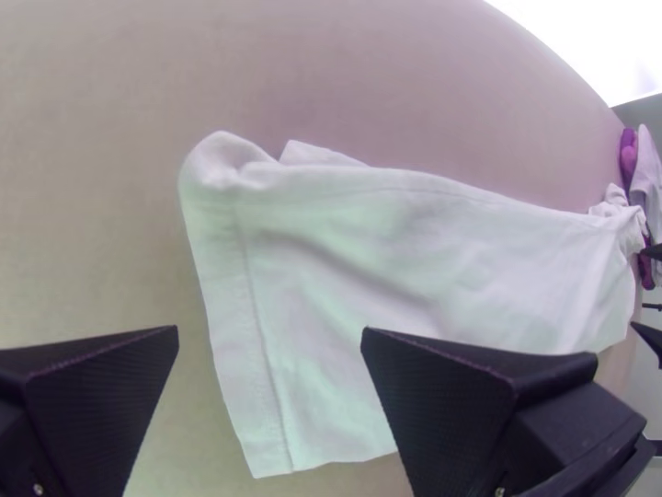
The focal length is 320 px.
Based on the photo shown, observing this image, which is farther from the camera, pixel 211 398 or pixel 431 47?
pixel 431 47

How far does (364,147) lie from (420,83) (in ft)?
0.245

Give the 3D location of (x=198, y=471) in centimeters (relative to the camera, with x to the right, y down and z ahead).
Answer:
(-6.8, 12.7, 13.5)

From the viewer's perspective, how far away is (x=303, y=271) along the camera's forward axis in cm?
13.9

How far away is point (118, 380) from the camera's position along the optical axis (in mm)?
59

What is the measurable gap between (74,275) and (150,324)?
4.6 cm

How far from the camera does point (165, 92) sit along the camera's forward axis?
0.435 ft

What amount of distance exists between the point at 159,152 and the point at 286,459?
0.596 ft

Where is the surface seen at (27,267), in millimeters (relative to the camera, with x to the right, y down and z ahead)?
(-149, 9, 104)

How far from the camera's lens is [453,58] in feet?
0.684

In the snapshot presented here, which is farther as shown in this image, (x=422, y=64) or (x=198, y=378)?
(x=422, y=64)

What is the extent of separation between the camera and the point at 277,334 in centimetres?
15.0

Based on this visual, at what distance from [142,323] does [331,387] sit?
103 millimetres

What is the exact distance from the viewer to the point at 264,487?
0.487 ft

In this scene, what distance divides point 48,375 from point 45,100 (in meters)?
0.163

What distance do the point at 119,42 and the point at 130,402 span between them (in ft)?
0.593

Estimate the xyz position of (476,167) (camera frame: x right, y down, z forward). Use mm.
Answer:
(107, -57, 208)

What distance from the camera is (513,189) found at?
22.5 cm

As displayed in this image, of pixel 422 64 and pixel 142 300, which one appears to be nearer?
pixel 142 300

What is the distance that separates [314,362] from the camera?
0.512ft

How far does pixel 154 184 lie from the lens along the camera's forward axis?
0.131m
